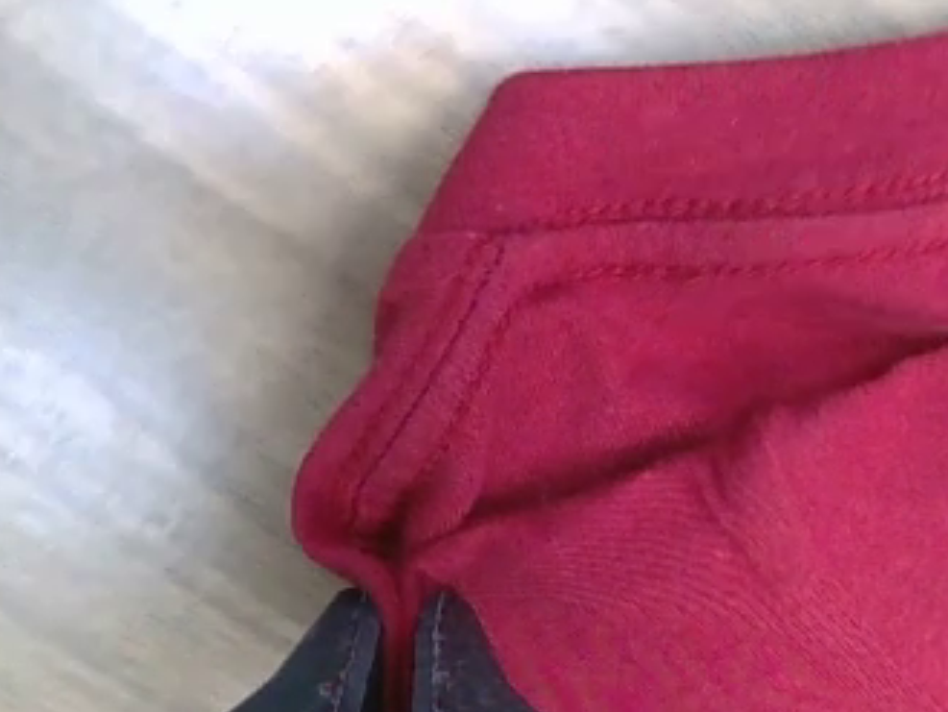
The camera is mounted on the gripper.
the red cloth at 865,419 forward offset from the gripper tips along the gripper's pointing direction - 2 centimeters.
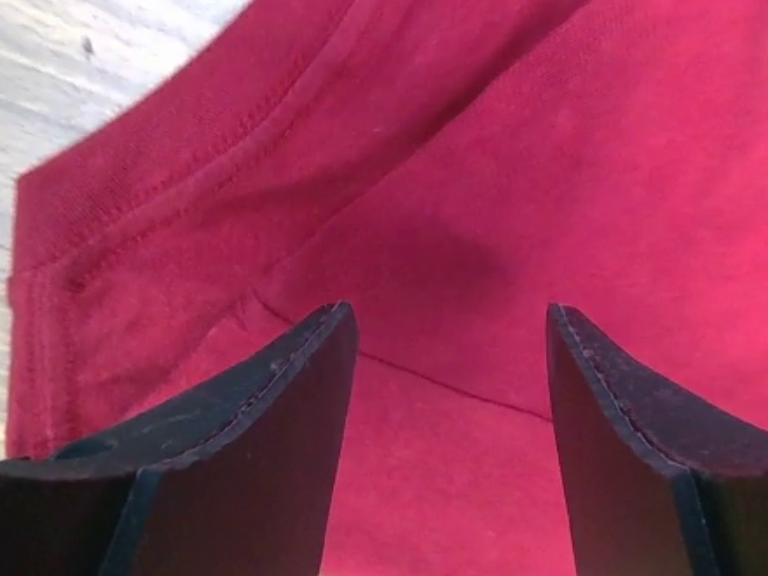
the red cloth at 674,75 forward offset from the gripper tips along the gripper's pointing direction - 5 centimeters.
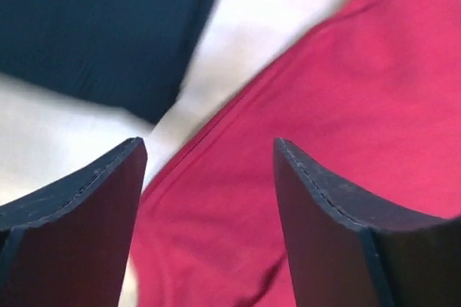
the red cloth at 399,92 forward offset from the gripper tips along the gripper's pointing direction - 6 centimeters.
